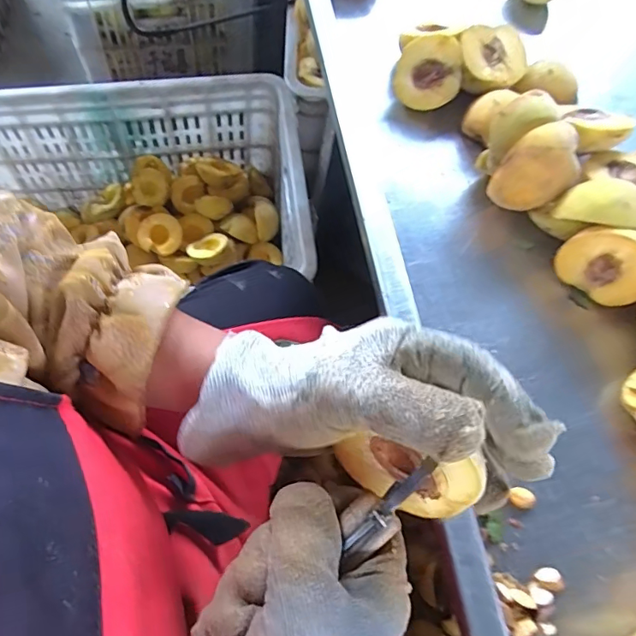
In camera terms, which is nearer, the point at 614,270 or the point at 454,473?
the point at 454,473

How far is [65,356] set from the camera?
0.775 ft

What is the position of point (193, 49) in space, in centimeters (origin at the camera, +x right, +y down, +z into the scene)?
(-24.8, -52.1, 90.9)

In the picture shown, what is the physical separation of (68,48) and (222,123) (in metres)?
0.687

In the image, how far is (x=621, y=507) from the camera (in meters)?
0.379

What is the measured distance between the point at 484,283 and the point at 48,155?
2.315ft

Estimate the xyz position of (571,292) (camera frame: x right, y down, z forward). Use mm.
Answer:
(210, -22, 457)

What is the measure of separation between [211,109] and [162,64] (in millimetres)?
311

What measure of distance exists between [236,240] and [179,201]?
0.123 meters

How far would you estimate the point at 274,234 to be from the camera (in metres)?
0.780

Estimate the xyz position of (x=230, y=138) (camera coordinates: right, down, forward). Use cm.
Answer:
(-15.2, -29.8, 78.7)

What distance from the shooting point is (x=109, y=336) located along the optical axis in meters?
0.236

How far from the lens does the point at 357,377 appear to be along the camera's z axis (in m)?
0.202

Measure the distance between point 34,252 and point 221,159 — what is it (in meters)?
0.608

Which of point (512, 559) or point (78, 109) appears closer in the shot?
point (512, 559)

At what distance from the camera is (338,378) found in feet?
0.661

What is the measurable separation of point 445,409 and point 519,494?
0.726ft

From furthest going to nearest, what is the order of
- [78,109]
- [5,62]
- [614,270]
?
[5,62], [78,109], [614,270]

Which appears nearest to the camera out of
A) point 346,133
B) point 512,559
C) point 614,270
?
point 512,559

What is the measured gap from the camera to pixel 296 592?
0.183 meters

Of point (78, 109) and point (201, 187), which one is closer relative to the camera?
point (78, 109)

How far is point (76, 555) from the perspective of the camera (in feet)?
0.523

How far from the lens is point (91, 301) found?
23.9cm
